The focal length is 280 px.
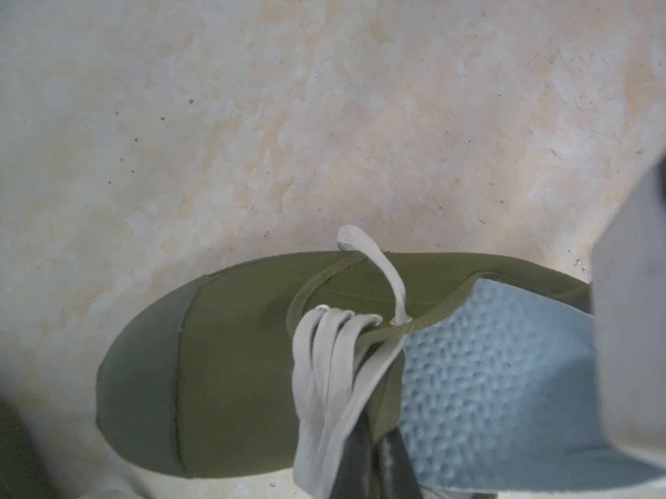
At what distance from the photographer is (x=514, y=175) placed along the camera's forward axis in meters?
0.192

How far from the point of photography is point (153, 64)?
0.737 ft

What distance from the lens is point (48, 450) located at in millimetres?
192

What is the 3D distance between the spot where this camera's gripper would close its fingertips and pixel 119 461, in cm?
18.6

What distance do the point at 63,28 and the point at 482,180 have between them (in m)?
0.317

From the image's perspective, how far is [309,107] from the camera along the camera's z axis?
0.211 m

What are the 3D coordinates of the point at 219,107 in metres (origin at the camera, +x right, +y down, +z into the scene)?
(-0.078, -0.094, 0.216)

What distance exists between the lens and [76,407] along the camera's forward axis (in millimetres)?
194

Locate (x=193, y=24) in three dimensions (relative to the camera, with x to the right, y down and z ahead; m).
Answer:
(-0.099, -0.154, 0.227)

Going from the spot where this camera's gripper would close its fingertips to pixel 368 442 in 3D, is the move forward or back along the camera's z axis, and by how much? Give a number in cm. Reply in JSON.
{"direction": "back", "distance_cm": 1.8}

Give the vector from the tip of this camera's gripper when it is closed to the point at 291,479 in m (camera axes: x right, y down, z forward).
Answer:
(-0.037, 0.083, 0.084)

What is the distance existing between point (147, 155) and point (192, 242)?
0.066 m

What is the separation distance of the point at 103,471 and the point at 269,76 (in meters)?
0.268

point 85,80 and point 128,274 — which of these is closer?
point 128,274

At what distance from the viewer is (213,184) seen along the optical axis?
0.208 m

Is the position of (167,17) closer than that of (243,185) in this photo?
No

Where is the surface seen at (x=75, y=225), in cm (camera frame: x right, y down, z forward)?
(-17.0, -1.4, 21.1)

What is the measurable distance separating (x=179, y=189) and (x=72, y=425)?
155mm

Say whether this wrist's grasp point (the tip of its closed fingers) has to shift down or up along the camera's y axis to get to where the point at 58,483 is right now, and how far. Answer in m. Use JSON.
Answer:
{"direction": "down", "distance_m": 0.081}

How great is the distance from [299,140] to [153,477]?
0.226 m

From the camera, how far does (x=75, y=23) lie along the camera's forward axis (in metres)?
0.234

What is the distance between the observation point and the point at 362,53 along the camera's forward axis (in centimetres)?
21.4

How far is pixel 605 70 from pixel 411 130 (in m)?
0.159

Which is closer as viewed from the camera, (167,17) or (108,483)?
(108,483)

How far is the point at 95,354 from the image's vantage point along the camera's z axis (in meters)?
0.198
